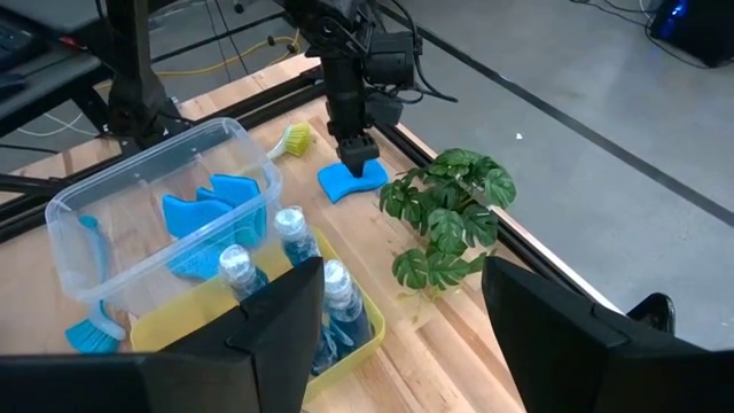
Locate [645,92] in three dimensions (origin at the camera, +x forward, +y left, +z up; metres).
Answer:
(1.999, -1.470, 0.621)

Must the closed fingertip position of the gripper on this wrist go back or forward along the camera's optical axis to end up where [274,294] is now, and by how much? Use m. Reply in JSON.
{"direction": "back", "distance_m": 0.030}

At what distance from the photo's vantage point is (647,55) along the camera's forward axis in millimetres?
2197

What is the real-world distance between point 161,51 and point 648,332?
10.966 feet

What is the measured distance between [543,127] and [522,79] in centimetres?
42.6

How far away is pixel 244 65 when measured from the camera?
2.485m

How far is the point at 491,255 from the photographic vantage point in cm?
46.2

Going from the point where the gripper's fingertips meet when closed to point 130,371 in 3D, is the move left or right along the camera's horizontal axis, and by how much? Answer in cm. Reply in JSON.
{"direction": "left", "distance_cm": 3.4}

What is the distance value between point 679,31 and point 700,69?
0.900ft

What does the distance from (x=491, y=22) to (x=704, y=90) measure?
4.308 feet

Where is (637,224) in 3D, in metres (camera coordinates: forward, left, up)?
(1.507, -1.074, -0.072)

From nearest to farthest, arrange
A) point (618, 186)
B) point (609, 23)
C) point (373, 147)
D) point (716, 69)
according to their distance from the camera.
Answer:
1. point (373, 147)
2. point (618, 186)
3. point (716, 69)
4. point (609, 23)

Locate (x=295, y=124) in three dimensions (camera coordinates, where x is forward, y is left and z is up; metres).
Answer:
(0.746, 0.159, 0.165)

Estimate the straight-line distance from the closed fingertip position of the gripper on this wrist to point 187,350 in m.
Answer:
0.065

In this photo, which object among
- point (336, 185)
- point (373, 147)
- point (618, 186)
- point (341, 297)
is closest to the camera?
point (341, 297)

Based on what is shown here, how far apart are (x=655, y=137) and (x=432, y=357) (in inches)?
76.33

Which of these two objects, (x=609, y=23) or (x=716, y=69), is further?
(x=609, y=23)

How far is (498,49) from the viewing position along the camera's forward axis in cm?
237.0

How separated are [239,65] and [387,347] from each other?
2509 mm

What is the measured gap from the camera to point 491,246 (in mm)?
482

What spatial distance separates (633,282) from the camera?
1.361 meters

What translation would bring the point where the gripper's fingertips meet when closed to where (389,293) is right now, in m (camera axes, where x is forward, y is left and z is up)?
(0.397, -0.010, -0.099)

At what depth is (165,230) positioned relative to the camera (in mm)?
603

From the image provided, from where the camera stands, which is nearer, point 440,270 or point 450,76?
point 440,270

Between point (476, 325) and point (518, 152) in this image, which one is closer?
point (476, 325)

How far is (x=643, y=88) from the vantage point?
2013 millimetres

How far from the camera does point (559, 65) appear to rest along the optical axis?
2212 millimetres
